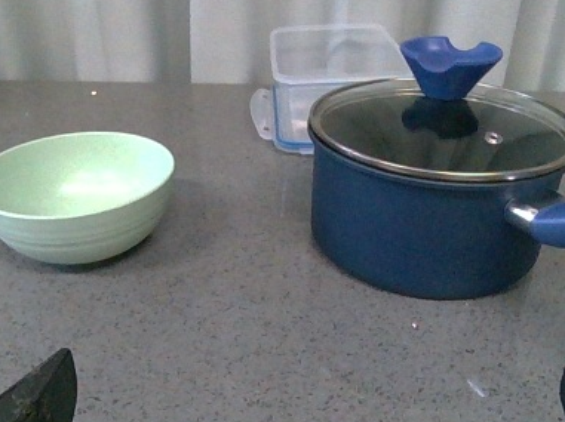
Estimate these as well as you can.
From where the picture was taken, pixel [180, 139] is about 23 inches away.
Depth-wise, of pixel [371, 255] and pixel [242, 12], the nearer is pixel [371, 255].
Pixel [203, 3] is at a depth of 28 inches.
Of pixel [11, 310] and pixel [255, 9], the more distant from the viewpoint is pixel [255, 9].
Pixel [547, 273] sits 15 inches from the camera.
